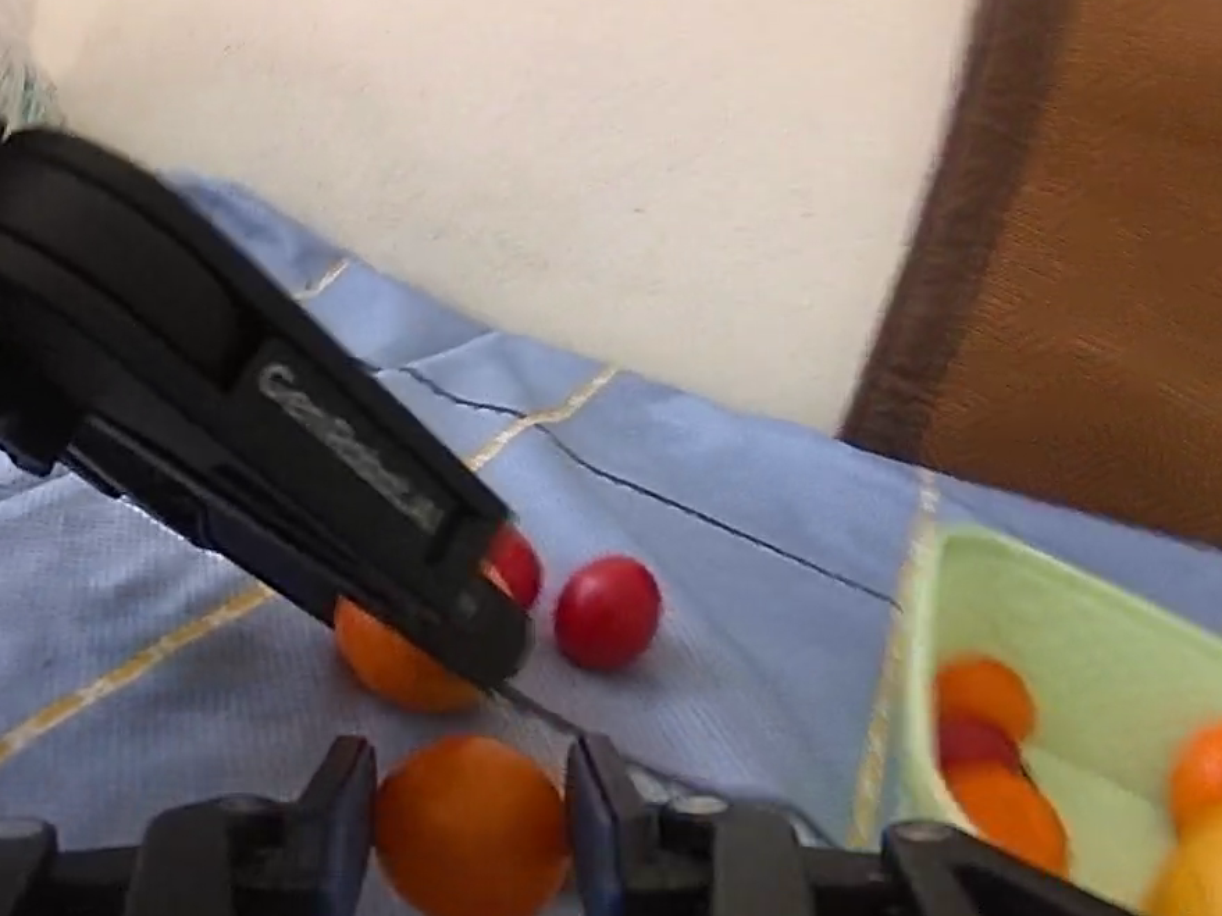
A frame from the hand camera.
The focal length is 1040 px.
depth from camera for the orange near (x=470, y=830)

Approximately 12.9 centimeters.

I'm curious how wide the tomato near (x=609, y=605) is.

Somewhere near 2.6 centimeters.

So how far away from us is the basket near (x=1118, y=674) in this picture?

26.1 centimeters, roughly.

